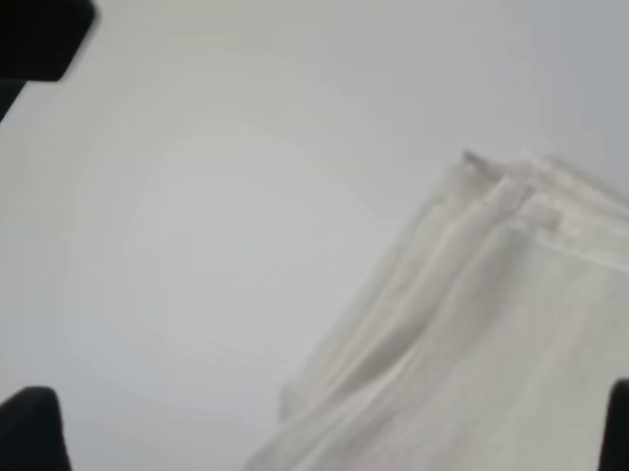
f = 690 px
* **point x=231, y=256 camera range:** 41 cm
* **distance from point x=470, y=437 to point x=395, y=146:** 16 cm
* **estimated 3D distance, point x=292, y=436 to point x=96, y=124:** 30 cm
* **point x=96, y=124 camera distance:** 53 cm
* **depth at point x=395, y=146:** 38 cm
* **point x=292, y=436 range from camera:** 35 cm
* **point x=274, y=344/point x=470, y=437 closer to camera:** Point x=470, y=437
